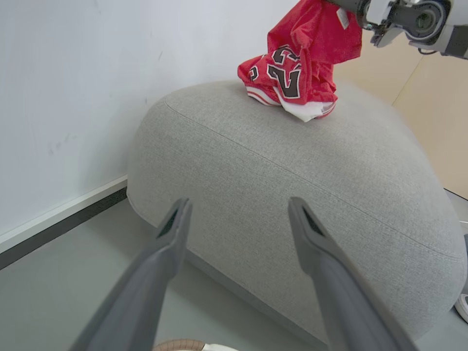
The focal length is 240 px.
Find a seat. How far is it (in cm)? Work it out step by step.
Pixel: (312, 195)
Opposite edges: (164, 97), (456, 298)
Apparent span = sqrt((456 - 164)**2 + (298 - 97)**2) = 354 px
Actual span ~ 51.2 cm
Distance = focal length * actual span / apparent span = 240 * 51.2 / 354 = 34.7 cm
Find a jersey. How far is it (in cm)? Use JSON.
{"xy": [296, 73], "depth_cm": 36.1}
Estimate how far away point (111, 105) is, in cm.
46.0
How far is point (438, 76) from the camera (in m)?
1.20
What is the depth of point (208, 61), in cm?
65.3
